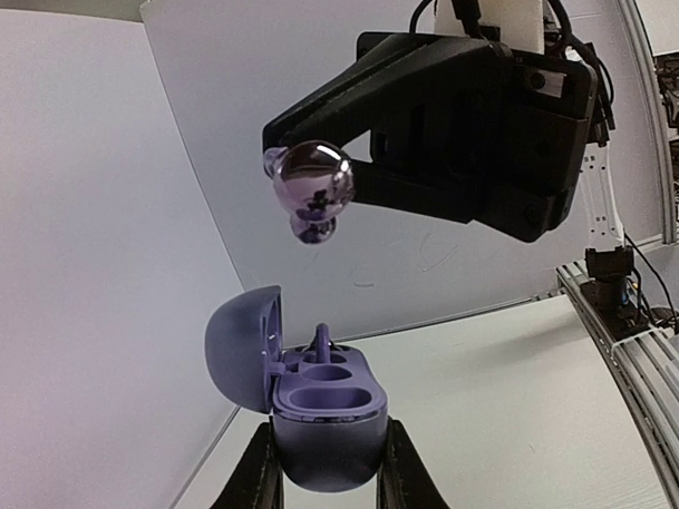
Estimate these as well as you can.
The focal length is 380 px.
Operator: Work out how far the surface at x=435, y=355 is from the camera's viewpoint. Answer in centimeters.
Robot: The depth is 70.7cm.
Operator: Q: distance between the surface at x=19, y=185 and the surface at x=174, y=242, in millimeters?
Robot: Approximately 359mm.
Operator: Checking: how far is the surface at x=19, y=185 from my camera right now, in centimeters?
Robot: Maybe 40.7cm.
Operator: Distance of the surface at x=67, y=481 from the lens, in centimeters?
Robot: 36.9cm or so.
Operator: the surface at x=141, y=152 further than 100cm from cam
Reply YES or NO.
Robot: NO
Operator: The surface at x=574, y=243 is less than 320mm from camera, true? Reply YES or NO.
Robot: NO
